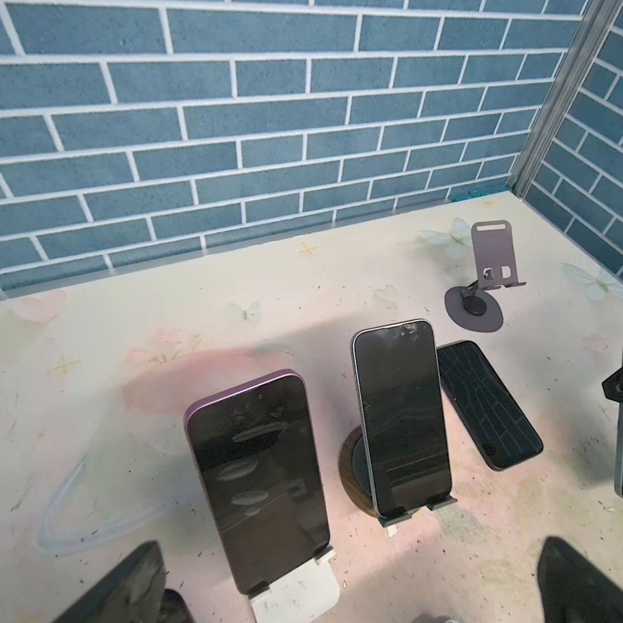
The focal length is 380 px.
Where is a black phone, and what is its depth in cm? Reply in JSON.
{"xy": [502, 433], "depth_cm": 40.8}
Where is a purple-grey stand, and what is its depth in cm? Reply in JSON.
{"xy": [472, 308], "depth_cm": 52.3}
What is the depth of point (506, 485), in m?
0.381
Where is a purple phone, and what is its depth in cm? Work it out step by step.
Location: (247, 428)
Edges: (208, 501), (318, 466)
Size in pixels = sqrt((318 - 208)**2 + (501 - 466)**2) = 115 px
True size ~ 6.9 cm
Distance = focal length * true size / size in pixels = 380 * 6.9 / 115 = 22.8 cm
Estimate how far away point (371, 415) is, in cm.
29.7
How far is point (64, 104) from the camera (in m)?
0.367
